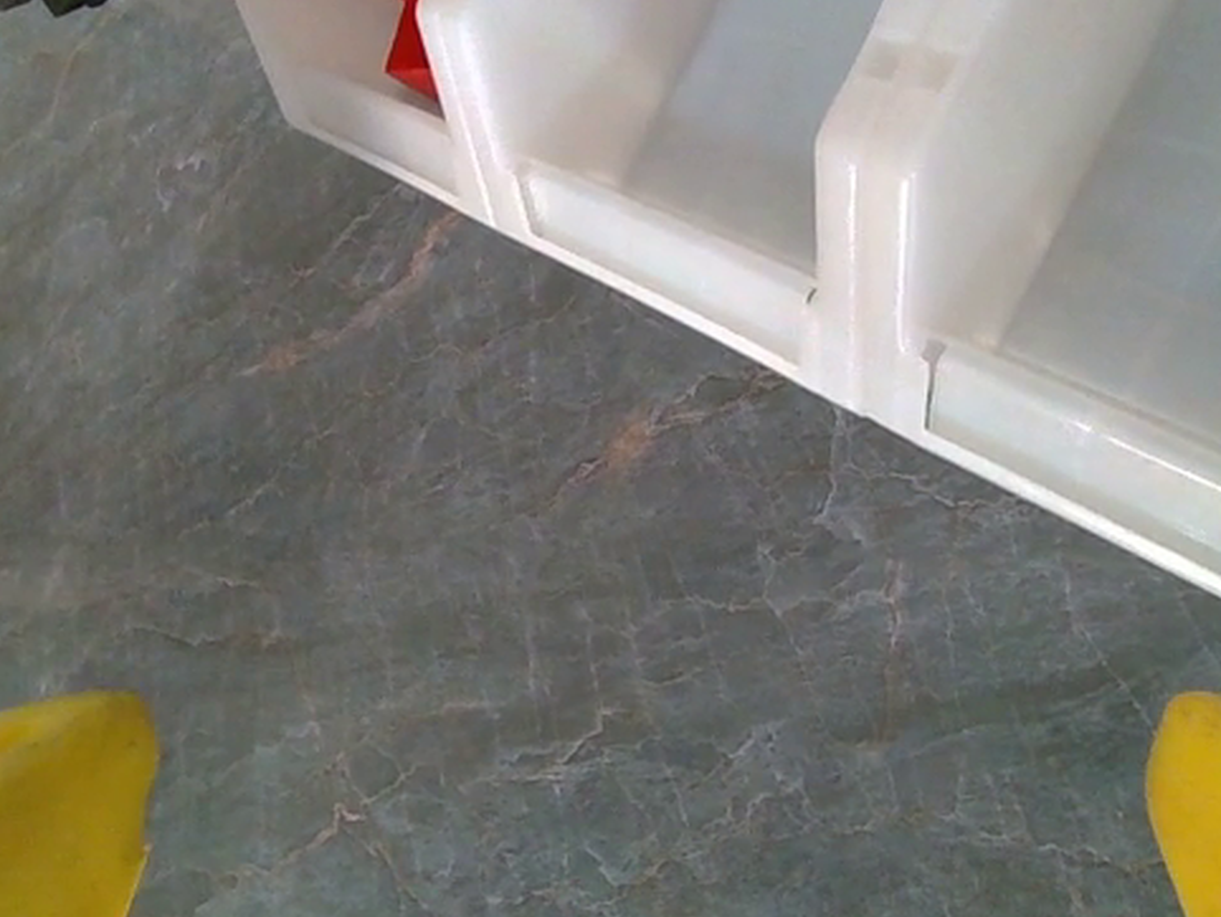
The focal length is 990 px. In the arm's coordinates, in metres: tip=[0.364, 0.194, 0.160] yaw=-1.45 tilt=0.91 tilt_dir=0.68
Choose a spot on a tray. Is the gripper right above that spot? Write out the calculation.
Tray: at (844, 226)
Where the gripper would land: (1039, 694)
Error right in the image ≈ -0.007 m
Error up in the image ≈ 0.081 m
Image right, in the arm's axes = (cos(yaw), sin(yaw)) = (cos(-1.45), sin(-1.45)) = (0.121, -0.993)
Image up, in the arm's axes = (-sin(yaw), cos(yaw)) = (0.993, 0.121)
Move = error right · image right + error up · image up = -0.007 · (0.121, -0.993) + 0.081 · (0.993, 0.121) = (0.080, 0.017) m
Target = tip + move = (0.364, 0.194) + (0.080, 0.017) = (0.444, 0.211) m
Distance to move = √(0.080² + 0.017²) = 0.082 m
Lined up (within 0.02 m)? 0.082 ≥ 0.02, so no
